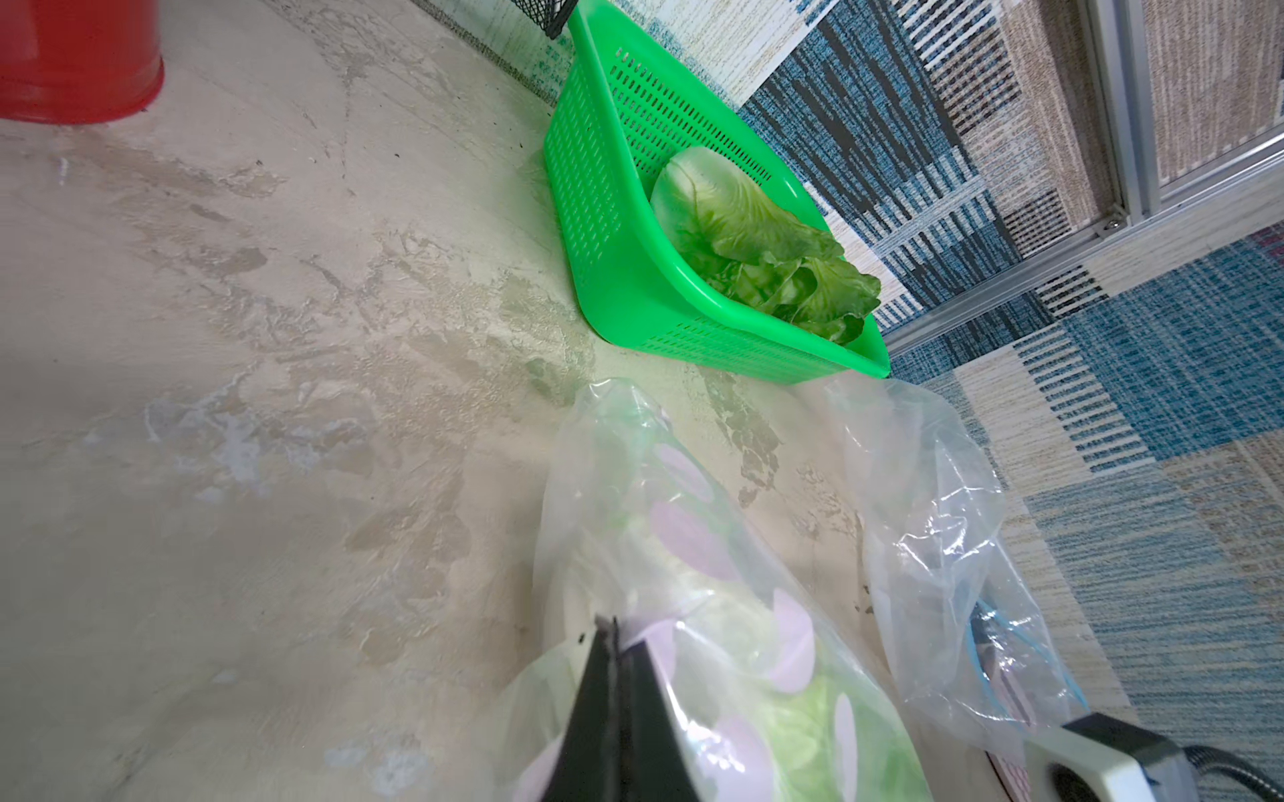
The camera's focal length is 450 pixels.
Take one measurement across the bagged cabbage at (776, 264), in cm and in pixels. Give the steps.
Physical span ≈ 23.7 cm
Endpoints: (657, 177), (862, 327)
Span in the image = √((862 - 657)² + (327 - 177)²) = 254 px
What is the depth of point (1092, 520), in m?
0.59
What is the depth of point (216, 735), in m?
0.13
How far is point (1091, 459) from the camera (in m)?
0.61
